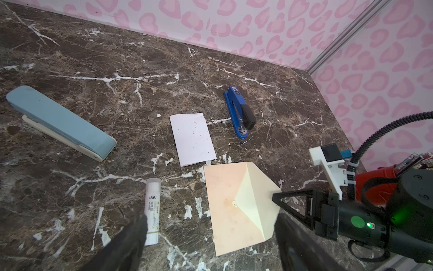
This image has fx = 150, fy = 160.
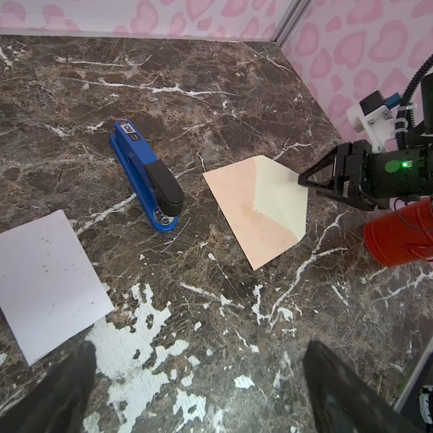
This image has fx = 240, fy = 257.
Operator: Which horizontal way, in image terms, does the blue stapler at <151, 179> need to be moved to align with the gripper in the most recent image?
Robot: Right
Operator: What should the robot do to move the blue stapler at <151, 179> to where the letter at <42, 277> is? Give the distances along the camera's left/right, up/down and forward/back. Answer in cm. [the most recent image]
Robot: 10.3 cm left, 9.9 cm down, 4.1 cm back
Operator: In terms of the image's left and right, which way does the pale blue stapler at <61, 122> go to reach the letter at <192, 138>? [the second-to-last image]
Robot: Right
